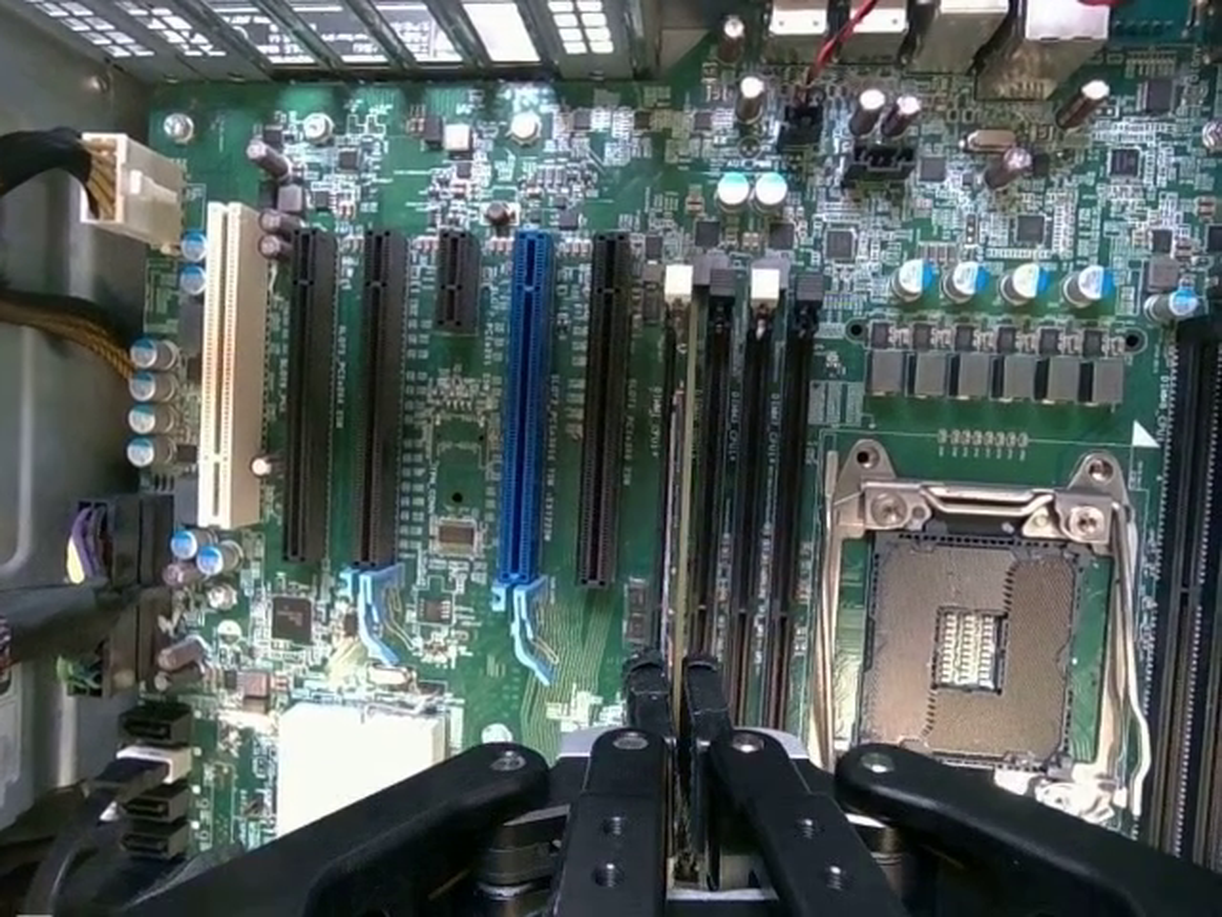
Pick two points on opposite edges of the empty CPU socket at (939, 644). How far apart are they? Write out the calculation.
Real span ≈ 4.8 cm
Edges: (871, 638), (1067, 657)
Span in pixels = √((1067 − 871)² + (657 − 638)²) = 197 px
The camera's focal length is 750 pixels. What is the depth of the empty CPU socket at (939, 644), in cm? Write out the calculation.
Depth = focal length × real span / span in pixels = 750 × 4.8 / 197 = 18.3 cm
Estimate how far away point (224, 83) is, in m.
0.209
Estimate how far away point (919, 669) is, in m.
0.190
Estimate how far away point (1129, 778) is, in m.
0.184
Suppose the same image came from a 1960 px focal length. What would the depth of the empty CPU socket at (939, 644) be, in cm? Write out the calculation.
Depth = focal length × real span / span in pixels = 1960 × 4.8 / 197 = 47.8 cm
